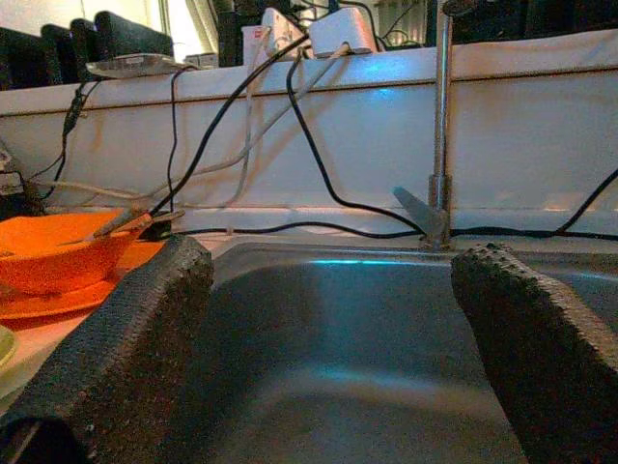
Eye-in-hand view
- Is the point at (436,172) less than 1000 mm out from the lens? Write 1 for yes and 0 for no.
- 1
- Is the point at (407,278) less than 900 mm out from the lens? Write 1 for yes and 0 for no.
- 1
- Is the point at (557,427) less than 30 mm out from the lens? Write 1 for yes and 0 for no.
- 0
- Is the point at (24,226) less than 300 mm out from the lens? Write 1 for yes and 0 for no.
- 0
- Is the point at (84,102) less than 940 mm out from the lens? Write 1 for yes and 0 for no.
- 1
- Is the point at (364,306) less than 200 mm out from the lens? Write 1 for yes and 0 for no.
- 0
